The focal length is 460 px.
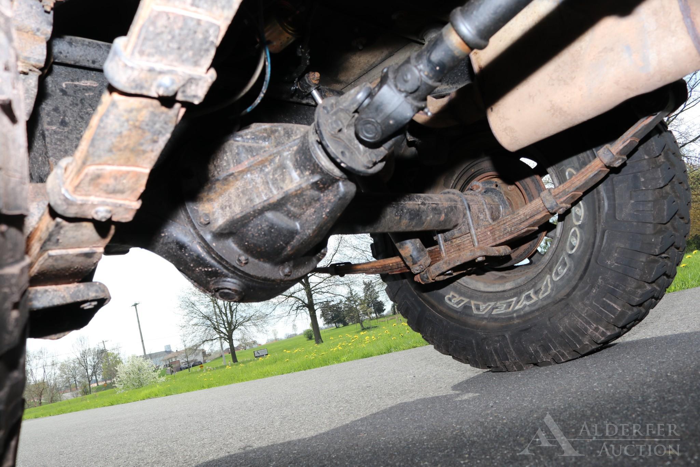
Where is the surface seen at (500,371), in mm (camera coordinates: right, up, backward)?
(654, -599, -1978)

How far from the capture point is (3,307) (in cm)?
64

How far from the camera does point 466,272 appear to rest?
197 cm

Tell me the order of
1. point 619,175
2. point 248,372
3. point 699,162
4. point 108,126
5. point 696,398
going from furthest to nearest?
point 699,162 → point 248,372 → point 619,175 → point 696,398 → point 108,126

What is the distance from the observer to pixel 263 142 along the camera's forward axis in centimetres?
124

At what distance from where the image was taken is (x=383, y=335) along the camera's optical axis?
8.26 m

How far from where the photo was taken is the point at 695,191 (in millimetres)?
10758

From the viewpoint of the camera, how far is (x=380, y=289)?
15641 millimetres

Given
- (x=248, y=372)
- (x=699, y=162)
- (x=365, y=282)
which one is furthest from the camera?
(x=365, y=282)

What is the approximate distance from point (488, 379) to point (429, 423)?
1.96 feet

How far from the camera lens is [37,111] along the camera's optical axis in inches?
40.6

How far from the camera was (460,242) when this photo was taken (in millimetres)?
1746

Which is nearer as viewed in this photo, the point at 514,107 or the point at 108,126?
the point at 108,126

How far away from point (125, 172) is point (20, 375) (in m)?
0.36

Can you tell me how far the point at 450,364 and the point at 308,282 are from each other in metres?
12.4

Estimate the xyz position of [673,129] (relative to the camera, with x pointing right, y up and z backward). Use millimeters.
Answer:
(6873, 2200, -9664)

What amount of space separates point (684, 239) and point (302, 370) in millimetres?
5893

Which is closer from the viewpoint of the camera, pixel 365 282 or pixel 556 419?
pixel 556 419

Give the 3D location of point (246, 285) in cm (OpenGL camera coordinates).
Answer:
(-29, -15, -127)

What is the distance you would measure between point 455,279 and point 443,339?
273mm

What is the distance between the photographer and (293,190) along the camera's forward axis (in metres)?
1.10

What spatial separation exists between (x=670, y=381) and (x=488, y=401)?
566mm

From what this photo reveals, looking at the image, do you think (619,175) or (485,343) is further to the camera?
(485,343)
